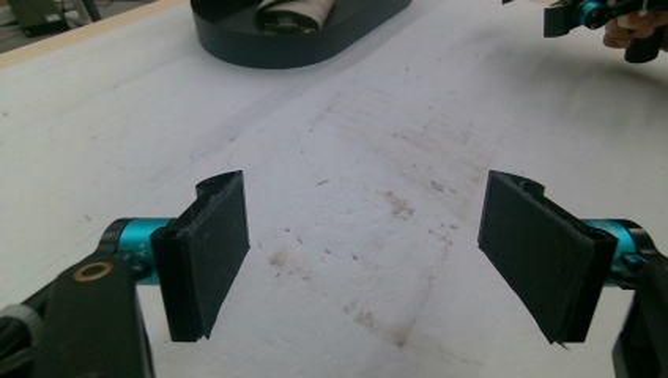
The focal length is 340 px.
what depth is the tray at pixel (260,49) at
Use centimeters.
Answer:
28
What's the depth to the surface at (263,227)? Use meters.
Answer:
0.19
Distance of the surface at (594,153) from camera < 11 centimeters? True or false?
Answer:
false
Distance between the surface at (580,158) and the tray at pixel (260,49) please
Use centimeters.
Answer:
26
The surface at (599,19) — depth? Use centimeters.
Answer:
27
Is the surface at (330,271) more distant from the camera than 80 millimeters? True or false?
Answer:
true
